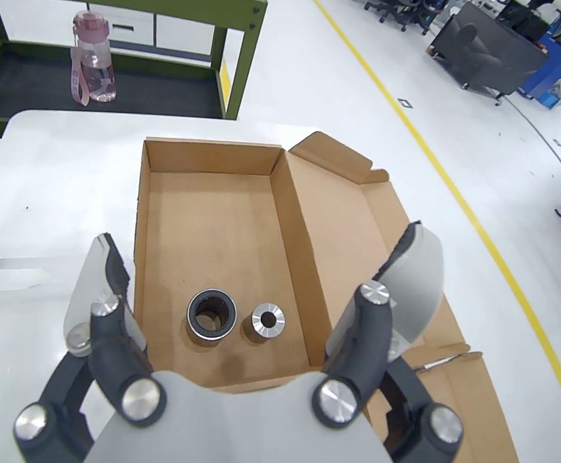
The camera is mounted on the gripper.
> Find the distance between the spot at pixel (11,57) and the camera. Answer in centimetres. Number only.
62.2
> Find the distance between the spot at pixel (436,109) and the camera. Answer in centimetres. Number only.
236.9
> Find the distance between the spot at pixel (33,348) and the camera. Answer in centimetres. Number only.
25.2
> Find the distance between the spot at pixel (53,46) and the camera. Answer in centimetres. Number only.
64.3
